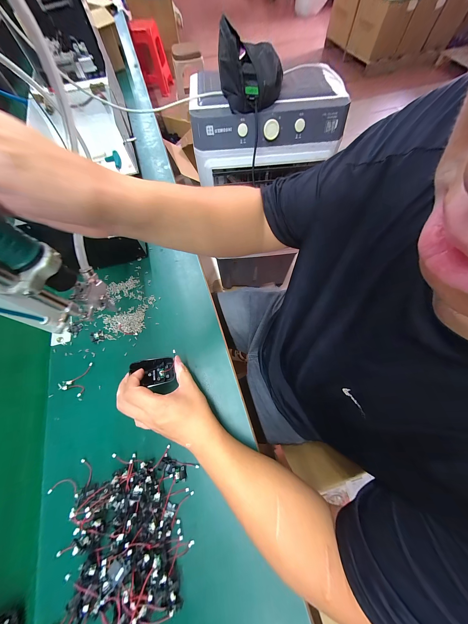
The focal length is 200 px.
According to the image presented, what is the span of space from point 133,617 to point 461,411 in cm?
42.4

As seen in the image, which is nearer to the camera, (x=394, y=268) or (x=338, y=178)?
(x=394, y=268)

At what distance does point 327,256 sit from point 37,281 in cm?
33.0

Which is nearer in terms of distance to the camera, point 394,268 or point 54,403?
point 394,268

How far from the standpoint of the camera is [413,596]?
0.560 ft

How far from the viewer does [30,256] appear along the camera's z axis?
0.175m

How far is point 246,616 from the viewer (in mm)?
265

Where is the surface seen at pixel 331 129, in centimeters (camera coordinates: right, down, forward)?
(25.6, -47.7, 51.8)

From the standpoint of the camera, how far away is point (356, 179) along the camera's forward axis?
0.229 meters

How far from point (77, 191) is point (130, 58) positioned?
4.880 ft

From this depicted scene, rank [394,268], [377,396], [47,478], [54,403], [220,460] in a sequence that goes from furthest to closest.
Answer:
[54,403] → [47,478] → [220,460] → [377,396] → [394,268]

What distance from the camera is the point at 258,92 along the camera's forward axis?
1.594 feet

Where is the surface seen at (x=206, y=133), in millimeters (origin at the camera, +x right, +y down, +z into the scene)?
(-72, -467, 518)

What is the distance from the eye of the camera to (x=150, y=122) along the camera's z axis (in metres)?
0.722

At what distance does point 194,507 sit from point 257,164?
784mm

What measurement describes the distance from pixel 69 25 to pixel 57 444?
0.992 m

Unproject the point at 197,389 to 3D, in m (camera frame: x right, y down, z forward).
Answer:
(-0.058, 0.124, 0.315)

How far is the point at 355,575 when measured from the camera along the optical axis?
0.206 metres

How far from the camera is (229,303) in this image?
596 millimetres

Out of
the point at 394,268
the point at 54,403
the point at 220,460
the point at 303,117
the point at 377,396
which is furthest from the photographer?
the point at 303,117

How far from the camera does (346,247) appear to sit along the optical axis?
0.259 metres

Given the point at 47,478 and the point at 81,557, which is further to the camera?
the point at 47,478

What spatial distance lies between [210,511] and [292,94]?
928mm
